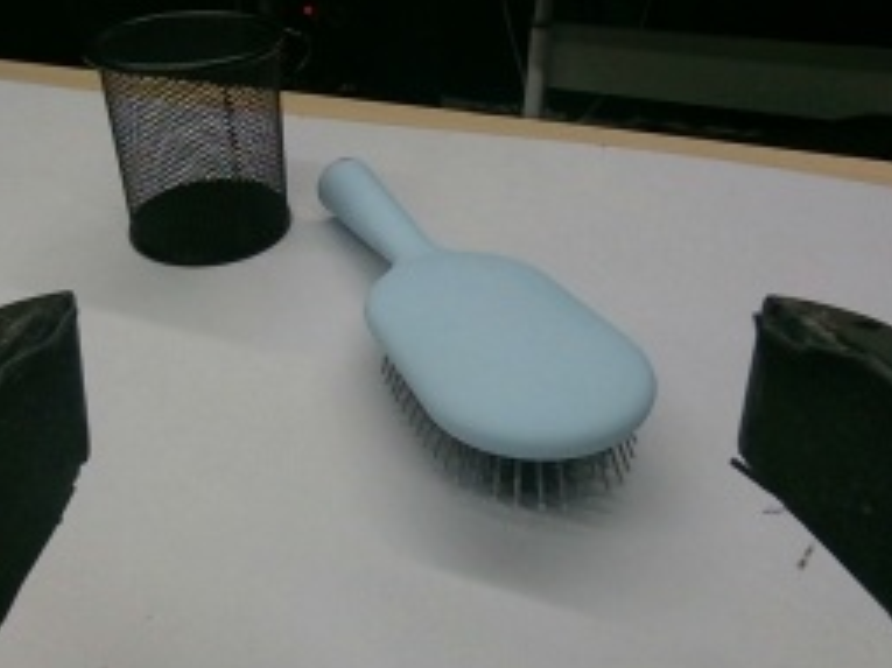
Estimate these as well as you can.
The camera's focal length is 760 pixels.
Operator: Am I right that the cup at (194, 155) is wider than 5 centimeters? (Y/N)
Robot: Y
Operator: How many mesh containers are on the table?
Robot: One
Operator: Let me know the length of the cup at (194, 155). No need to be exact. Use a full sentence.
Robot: The physical length of the cup at (194, 155) comes to roughly 12 centimeters.
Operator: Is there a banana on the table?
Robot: No, there isn't.
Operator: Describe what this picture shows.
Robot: A light blue hairbrush lies bristles-down on a white tabletop near a black mesh pen holder, with two dark gripper fingers at the edges.
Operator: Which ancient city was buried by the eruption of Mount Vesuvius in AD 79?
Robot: Pompeii
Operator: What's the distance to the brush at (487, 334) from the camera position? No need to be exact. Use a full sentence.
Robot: In this image, the depth of the brush at (487, 334) is roughly 24 centimeters.
